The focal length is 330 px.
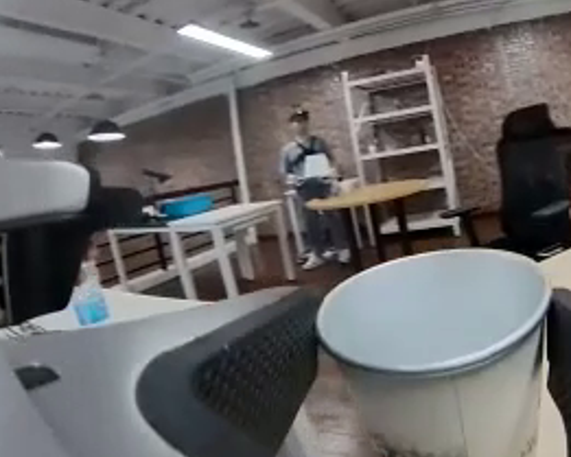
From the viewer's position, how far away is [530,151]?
4.165 feet

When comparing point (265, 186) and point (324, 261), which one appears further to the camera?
point (265, 186)

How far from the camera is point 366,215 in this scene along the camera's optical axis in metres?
4.150

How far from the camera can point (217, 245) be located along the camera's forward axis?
273.6 cm

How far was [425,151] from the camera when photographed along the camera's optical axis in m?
3.810

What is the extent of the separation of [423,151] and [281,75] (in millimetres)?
2407

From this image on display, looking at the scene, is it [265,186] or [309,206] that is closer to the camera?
[309,206]

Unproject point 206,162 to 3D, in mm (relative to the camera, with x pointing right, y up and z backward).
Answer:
(-1340, 1041, -5831)

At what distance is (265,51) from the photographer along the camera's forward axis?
358.7 cm

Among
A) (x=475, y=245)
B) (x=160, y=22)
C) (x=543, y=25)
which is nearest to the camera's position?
(x=475, y=245)

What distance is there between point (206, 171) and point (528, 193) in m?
5.241

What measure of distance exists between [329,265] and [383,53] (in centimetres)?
274.0

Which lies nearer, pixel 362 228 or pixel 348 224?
pixel 348 224

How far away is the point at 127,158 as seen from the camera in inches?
276.48

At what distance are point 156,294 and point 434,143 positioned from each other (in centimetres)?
350.9

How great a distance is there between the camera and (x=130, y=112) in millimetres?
6731

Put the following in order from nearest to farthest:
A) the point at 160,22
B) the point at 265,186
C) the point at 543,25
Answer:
the point at 543,25
the point at 160,22
the point at 265,186

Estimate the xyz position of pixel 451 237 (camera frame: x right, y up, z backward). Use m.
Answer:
(1.741, -0.169, -3.336)

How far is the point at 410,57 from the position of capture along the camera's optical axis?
3.598 meters

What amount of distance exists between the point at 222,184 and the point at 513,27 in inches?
182.08

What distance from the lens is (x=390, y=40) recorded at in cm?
363.0

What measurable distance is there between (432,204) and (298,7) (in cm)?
283.8

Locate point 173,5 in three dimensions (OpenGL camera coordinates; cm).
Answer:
(-146.0, 234.2, -340.5)
